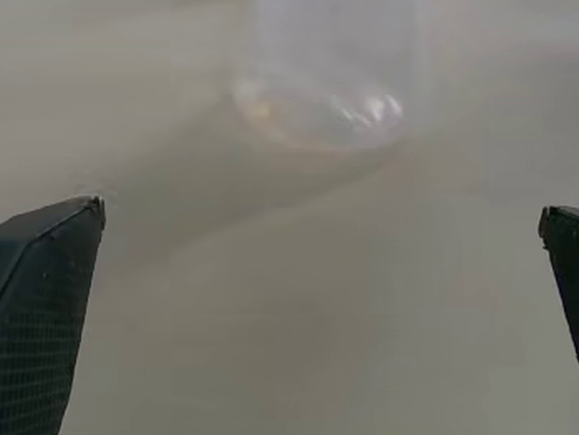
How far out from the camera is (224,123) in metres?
0.276

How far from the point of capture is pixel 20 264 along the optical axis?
2.80 inches

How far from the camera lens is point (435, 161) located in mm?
259

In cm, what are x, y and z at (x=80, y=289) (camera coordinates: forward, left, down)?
(9.2, 2.9, 1.0)

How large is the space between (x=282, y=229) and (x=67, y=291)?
146 millimetres

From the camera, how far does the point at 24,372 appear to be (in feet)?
0.231

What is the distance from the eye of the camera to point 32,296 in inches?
2.85

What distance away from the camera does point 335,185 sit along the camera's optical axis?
0.817 ft

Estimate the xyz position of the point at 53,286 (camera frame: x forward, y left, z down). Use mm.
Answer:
(80, 29, 8)

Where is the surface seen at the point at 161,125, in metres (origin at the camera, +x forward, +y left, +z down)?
(0.276, 0.054, -0.039)

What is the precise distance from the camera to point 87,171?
0.250 meters

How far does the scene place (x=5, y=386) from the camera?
6.6 cm

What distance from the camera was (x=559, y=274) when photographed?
0.330 feet
